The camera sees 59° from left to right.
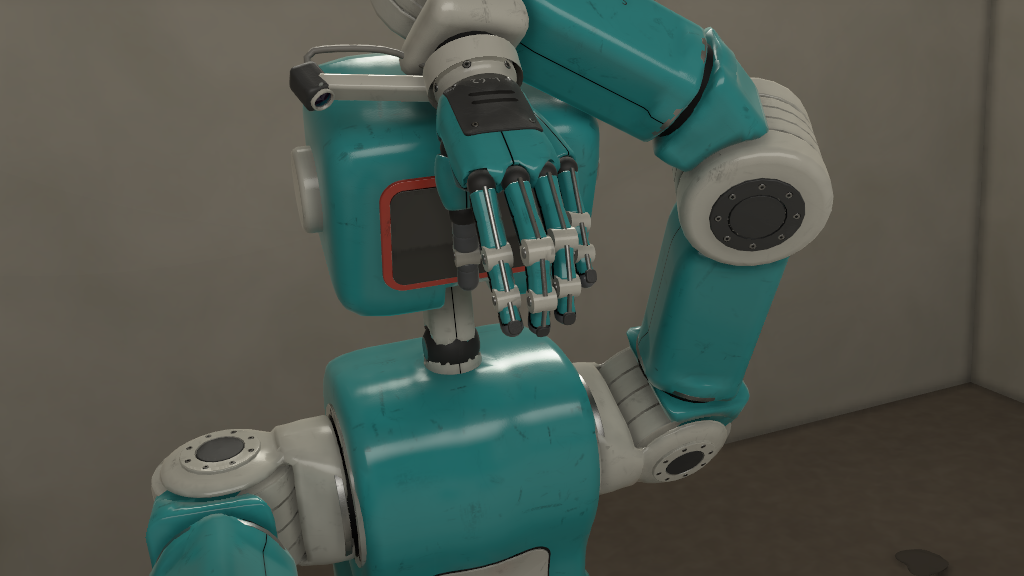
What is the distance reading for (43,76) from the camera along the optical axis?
5.960 ft

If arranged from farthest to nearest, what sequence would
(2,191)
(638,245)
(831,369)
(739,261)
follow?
1. (831,369)
2. (638,245)
3. (2,191)
4. (739,261)

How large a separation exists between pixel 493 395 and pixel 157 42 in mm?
1598

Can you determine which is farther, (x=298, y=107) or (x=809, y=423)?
(x=809, y=423)

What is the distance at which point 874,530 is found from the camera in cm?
211.2

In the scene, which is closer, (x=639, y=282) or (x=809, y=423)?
(x=639, y=282)

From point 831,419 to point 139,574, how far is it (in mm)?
1926

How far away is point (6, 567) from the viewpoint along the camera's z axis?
200.7 cm

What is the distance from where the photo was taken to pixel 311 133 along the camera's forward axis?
47.8 centimetres

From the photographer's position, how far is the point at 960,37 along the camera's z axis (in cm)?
255.8

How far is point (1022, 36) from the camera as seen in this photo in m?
2.491

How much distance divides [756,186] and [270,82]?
5.500 feet

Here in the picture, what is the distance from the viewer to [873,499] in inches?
88.34

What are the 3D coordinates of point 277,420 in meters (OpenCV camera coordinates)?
(-0.552, 0.312, 2.140)

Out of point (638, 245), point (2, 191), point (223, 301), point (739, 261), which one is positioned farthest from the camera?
point (638, 245)

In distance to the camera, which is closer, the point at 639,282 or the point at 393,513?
the point at 393,513

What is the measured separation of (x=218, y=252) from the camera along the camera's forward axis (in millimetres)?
2008

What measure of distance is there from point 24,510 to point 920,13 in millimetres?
2566

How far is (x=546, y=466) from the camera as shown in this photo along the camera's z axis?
1.868 ft

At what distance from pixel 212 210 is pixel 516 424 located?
1587mm

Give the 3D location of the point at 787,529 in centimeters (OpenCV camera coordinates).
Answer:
(65.1, 57.0, 214.7)

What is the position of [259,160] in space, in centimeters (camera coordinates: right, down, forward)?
(-55.4, -28.0, 199.3)

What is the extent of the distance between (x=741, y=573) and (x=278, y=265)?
1236 millimetres
